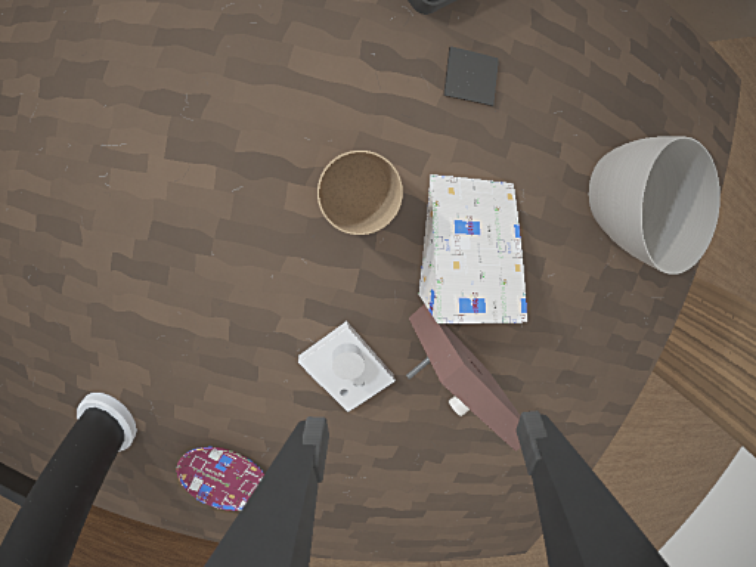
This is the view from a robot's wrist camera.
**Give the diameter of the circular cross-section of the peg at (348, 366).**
approx. 34 millimetres

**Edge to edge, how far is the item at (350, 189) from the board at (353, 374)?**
approx. 110 millimetres

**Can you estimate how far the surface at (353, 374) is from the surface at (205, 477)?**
approx. 293 millimetres

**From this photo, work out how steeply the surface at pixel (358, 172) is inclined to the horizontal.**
approx. 0°

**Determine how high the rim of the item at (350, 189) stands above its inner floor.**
approx. 58 millimetres

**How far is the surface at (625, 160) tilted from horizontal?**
approx. 82°

